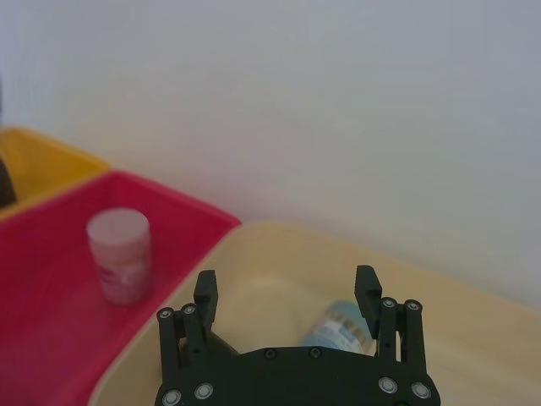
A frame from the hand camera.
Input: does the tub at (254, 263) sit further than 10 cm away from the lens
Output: Yes
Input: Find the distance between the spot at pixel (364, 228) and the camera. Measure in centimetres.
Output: 35.2
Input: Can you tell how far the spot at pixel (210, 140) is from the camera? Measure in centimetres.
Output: 38.0
